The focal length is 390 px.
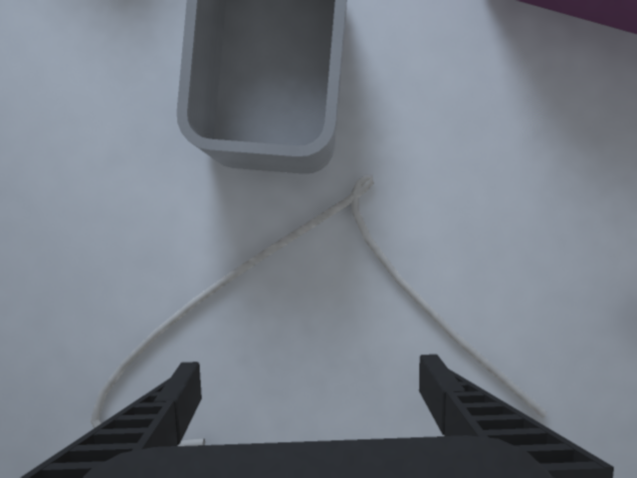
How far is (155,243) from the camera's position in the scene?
0.704ft

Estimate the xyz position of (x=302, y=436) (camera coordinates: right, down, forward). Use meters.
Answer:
(-0.009, 0.106, 0.210)

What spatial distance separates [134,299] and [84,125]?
0.100m

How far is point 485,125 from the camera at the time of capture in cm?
20.9

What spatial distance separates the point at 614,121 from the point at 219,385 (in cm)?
25.3

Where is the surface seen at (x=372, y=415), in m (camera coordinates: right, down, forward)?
(0.029, 0.095, 0.209)

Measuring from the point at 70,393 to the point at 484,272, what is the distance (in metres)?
0.235

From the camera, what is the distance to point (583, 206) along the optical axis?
0.678 ft

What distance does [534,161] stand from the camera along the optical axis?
0.208 meters

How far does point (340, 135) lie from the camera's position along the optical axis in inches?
8.33

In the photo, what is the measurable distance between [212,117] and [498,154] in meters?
0.153

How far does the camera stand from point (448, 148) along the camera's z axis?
8.25 inches

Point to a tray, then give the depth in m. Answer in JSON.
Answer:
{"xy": [262, 82], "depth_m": 0.210}

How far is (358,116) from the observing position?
0.694 ft

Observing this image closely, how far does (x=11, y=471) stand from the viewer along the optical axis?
216 mm
